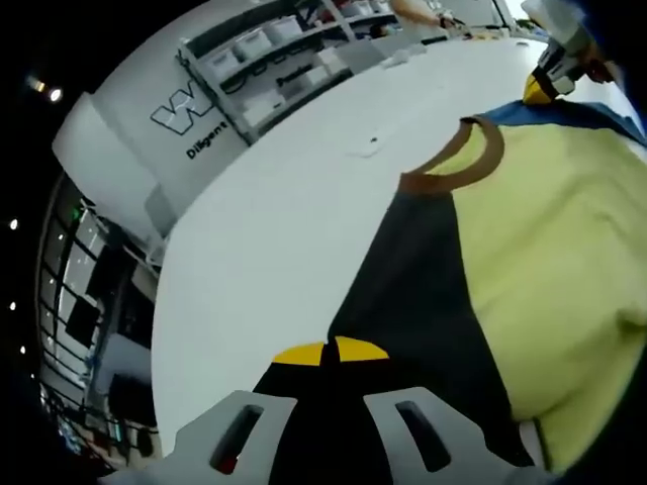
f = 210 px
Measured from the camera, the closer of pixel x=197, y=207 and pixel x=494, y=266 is pixel x=494, y=266.
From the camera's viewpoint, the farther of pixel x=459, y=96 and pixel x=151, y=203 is pixel x=151, y=203.
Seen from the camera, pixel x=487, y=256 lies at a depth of 10.2 centimeters.
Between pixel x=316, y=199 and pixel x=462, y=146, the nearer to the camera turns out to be pixel x=462, y=146.
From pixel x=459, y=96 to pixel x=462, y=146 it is 17.0 centimeters.
